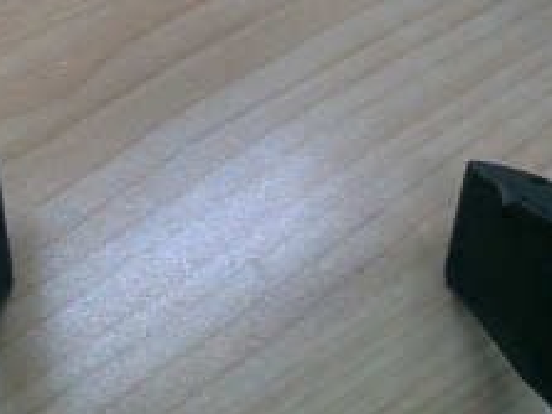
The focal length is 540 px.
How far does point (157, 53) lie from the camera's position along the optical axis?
0.394ft

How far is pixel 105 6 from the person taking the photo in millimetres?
123

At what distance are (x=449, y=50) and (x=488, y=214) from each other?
58 mm

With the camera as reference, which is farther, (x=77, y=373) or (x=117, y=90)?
(x=117, y=90)

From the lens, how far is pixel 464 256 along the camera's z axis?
0.096m

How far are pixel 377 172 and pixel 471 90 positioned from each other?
32mm

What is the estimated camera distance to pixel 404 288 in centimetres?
10.7

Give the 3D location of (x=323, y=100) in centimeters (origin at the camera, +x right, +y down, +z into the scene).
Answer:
(1.0, -2.4, 12.1)

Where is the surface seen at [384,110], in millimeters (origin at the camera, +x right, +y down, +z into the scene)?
(23, -21, 122)

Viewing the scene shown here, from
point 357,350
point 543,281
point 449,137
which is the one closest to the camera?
point 543,281

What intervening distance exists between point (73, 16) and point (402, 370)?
0.341 ft

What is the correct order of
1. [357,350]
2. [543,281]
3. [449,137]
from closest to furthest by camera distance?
[543,281] → [357,350] → [449,137]

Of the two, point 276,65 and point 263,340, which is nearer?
point 263,340

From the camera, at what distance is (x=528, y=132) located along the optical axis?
12.6 centimetres

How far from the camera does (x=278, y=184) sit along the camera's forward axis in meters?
0.111

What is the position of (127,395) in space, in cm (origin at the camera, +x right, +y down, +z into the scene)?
(-2.6, 3.3, 9.1)

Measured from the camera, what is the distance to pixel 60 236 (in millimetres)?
100

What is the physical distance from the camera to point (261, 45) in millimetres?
125

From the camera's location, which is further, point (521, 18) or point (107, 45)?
point (521, 18)

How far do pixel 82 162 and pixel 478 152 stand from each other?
3.30 inches

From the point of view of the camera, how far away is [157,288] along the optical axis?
99mm

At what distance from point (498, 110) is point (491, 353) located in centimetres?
5.4
